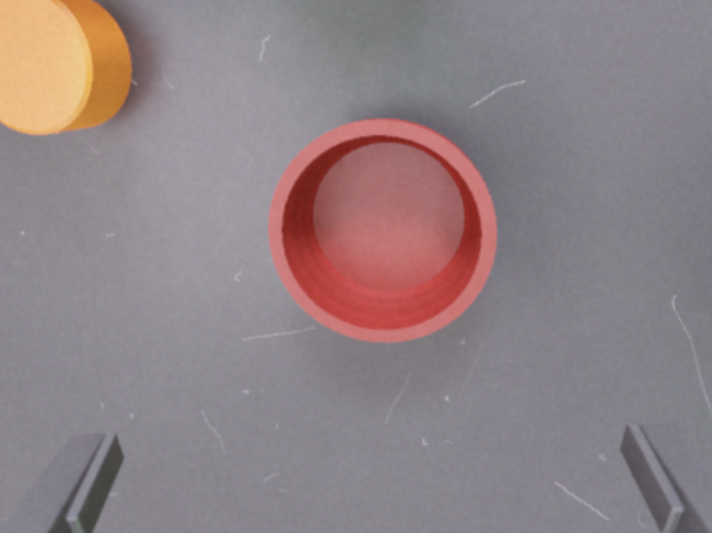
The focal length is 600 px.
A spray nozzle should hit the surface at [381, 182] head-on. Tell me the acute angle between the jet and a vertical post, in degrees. Approx. 0°.
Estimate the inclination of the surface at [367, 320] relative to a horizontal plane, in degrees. Approx. 86°.
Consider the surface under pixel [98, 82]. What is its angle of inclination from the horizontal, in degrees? Approx. 89°.
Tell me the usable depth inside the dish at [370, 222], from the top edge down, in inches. Approx. 0.9 inches.
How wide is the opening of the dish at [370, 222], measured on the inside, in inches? Approx. 2.2 inches.
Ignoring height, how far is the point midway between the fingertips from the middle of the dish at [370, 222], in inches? Approx. 0.7 inches.
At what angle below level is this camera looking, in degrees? Approx. 70°.
